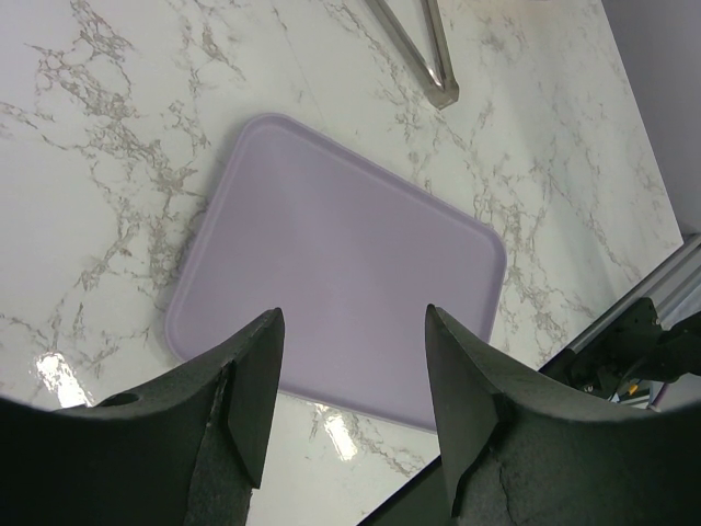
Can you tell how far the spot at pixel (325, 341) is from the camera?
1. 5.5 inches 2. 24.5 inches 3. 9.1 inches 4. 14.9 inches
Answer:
4
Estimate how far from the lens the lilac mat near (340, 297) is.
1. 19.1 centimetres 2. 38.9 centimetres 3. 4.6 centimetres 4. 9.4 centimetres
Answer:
2
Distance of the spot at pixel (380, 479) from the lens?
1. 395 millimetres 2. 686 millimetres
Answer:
1
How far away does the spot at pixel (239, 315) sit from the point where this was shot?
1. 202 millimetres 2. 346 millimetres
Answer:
2
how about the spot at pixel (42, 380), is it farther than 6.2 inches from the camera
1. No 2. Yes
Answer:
2
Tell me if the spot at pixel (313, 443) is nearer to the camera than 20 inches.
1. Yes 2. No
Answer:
1
